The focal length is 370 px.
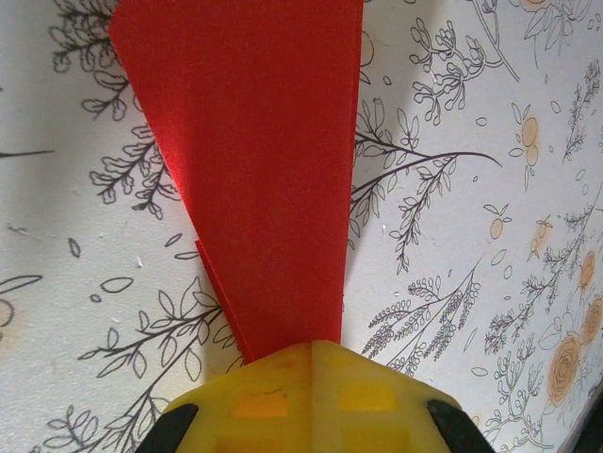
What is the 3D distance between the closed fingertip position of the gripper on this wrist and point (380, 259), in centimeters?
3.4

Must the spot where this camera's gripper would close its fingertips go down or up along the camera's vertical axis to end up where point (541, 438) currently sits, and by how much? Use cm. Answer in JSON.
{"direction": "down", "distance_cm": 7.9}

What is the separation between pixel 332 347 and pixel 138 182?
2.19 inches

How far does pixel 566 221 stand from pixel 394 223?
0.408ft

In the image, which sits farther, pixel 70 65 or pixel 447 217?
pixel 447 217

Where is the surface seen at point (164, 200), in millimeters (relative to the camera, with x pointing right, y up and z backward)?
(-27, 5, -70)

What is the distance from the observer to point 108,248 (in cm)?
6.6

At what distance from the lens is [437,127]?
0.114 metres

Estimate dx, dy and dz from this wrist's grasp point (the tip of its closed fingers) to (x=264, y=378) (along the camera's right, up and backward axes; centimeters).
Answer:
(-1.0, 0.4, 2.1)

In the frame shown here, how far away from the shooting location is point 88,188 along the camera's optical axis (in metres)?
0.063

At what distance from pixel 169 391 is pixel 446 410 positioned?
5.4 centimetres

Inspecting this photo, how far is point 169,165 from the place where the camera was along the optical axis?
69 mm

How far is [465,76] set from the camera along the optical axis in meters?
0.118

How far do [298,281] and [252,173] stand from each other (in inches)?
1.07

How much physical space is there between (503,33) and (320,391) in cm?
13.3

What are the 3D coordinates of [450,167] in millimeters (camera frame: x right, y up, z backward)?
(48, 19, -120)

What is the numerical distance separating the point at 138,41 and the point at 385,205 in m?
0.072

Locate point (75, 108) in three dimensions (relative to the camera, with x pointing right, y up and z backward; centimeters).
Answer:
(-3.8, 2.0, -6.0)

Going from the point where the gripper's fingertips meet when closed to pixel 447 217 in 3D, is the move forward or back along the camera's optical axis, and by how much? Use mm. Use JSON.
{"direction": "forward", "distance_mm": 28}

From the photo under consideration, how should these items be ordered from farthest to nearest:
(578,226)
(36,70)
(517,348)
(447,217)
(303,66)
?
(578,226)
(517,348)
(447,217)
(303,66)
(36,70)

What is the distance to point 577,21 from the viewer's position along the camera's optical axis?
0.158 m

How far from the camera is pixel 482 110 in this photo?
12.6cm

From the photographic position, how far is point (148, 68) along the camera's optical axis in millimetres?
64

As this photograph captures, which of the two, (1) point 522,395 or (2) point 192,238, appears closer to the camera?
(2) point 192,238

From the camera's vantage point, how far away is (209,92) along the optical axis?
0.227 feet

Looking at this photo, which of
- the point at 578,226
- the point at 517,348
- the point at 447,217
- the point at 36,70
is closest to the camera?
the point at 36,70

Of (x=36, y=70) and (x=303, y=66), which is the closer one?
(x=36, y=70)
